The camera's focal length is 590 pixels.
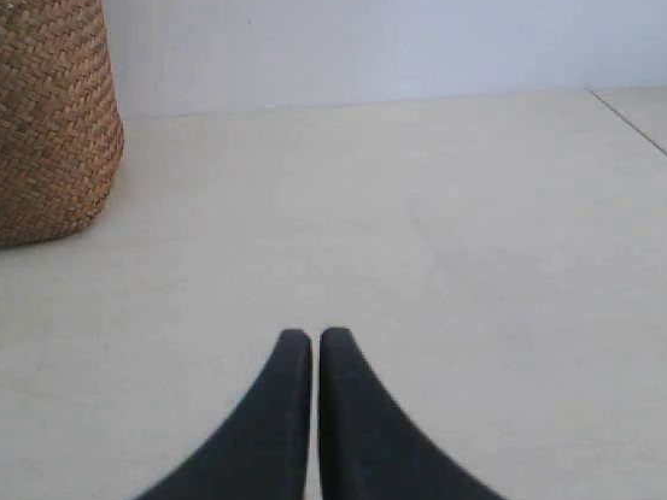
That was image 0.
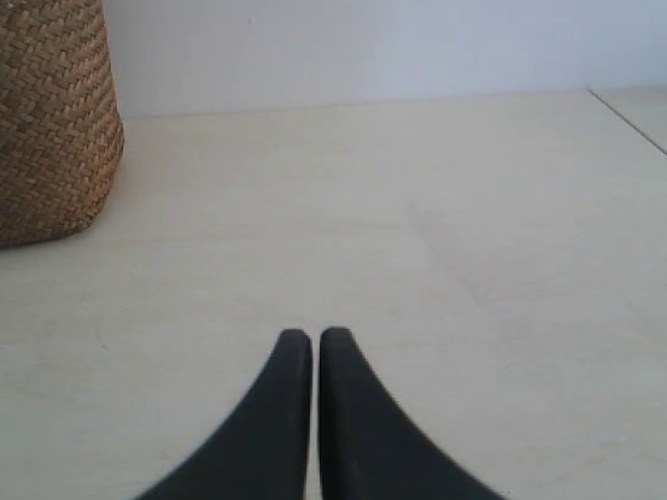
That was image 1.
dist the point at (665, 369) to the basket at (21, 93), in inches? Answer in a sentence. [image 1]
The distance from the point at (665, 369) to the basket at (21, 93) is 17.5 inches.
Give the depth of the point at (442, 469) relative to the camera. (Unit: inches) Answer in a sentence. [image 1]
Along the camera's viewing axis, the point at (442, 469) is 2.9 inches out.
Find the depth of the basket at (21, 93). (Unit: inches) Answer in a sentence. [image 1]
Measured from the camera, the basket at (21, 93) is 15.7 inches away.
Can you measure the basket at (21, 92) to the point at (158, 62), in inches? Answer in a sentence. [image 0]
A straight line from the basket at (21, 92) to the point at (158, 62) would be 9.6 inches long.
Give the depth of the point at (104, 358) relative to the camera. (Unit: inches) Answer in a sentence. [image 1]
The image puts the point at (104, 358) at a depth of 14.6 inches.
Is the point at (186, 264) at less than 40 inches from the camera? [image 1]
Yep.
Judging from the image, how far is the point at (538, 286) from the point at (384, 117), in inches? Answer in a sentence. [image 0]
Between the point at (538, 286) and the point at (384, 117), the distance is 11.8 inches.
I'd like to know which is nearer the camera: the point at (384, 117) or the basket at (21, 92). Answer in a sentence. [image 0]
Between the point at (384, 117) and the basket at (21, 92), the lens is nearest to the basket at (21, 92).
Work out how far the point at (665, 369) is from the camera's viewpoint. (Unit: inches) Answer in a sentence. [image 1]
The image puts the point at (665, 369) at a depth of 14.1 inches.
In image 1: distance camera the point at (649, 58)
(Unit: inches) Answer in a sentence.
The range from the camera to the point at (649, 58) is 26.7 inches.
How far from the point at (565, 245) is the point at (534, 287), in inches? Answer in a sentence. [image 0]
The segment joining the point at (534, 287) and the point at (565, 245) has a length of 2.4 inches.
